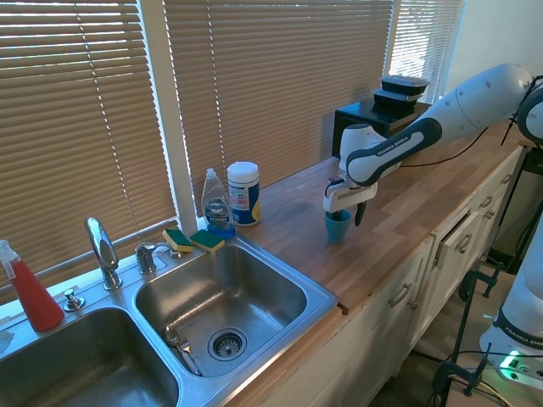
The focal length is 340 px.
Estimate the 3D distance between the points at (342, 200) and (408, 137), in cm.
31.5
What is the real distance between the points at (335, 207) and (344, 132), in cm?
22.2
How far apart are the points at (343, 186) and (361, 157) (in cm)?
17.9
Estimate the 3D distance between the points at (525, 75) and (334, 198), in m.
0.525
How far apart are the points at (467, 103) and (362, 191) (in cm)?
42.2
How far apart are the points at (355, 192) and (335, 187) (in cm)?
7.9
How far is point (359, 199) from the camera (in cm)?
107.7
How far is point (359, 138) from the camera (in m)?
0.945
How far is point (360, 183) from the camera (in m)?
0.884
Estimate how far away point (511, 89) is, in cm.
64.7
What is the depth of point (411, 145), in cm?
77.5
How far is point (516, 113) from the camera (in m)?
0.678
